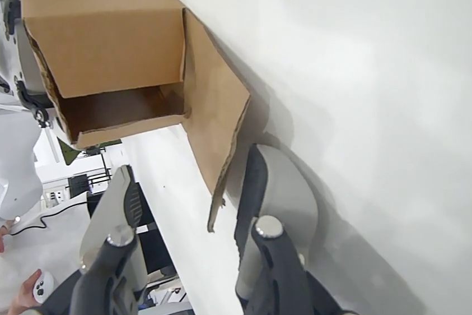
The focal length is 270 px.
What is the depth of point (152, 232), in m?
0.872
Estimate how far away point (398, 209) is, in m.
0.061
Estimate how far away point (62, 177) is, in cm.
544.4
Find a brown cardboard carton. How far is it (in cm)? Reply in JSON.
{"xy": [126, 63], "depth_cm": 14.3}
